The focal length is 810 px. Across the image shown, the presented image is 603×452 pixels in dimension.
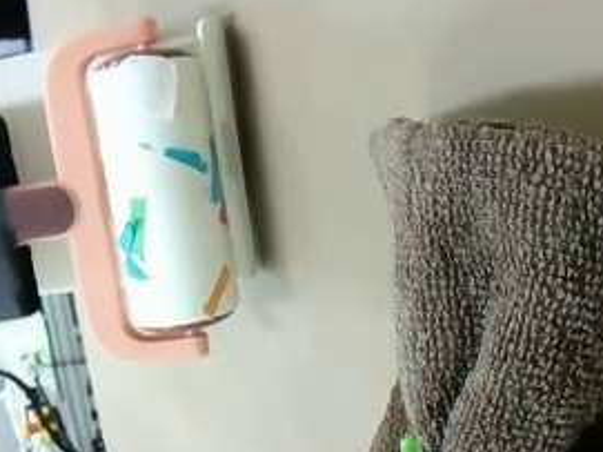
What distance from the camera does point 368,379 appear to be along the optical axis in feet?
0.902

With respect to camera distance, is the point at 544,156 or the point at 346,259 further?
the point at 346,259

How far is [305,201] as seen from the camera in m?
0.292

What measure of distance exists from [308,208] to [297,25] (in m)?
0.065

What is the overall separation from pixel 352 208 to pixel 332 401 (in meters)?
0.083

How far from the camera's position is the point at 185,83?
292 millimetres

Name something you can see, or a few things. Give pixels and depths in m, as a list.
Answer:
- cloth (550, 303): 0.115 m

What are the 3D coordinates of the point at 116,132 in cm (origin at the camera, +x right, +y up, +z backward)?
(-6.7, 3.4, -28.7)

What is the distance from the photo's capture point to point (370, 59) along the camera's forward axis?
237mm

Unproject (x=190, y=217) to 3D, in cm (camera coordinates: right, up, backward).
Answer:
(-4.1, 0.3, -29.4)

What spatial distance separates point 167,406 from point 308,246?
27.4 centimetres

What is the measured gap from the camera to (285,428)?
1.145 feet

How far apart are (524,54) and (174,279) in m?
0.162

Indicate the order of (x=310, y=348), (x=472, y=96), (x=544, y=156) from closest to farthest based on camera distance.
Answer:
(x=544, y=156), (x=472, y=96), (x=310, y=348)

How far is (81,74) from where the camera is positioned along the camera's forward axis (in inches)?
11.42

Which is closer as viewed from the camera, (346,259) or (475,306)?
(475,306)

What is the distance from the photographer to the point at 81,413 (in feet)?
6.722

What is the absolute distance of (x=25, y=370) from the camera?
195.1cm
